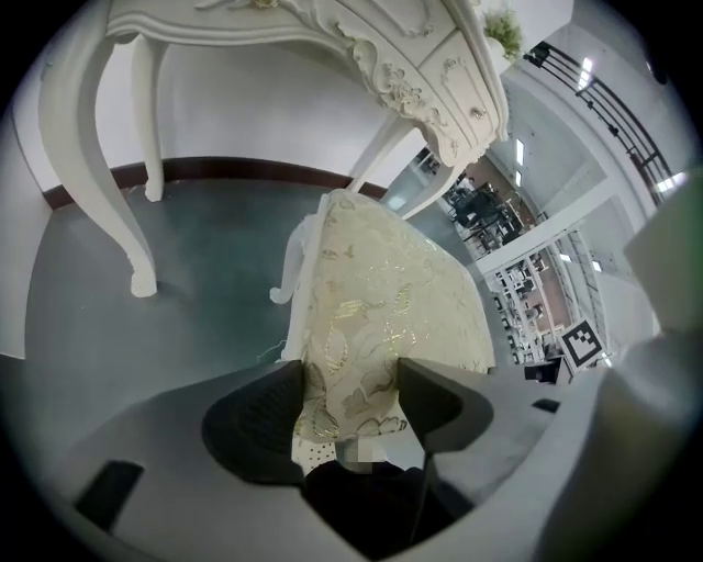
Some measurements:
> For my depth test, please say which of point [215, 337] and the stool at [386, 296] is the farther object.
point [215, 337]
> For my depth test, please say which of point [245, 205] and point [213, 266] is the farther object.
point [245, 205]
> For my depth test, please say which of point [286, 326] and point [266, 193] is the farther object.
point [266, 193]
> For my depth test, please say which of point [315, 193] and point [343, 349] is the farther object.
point [315, 193]
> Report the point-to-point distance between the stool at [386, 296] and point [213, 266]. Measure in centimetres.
53.9
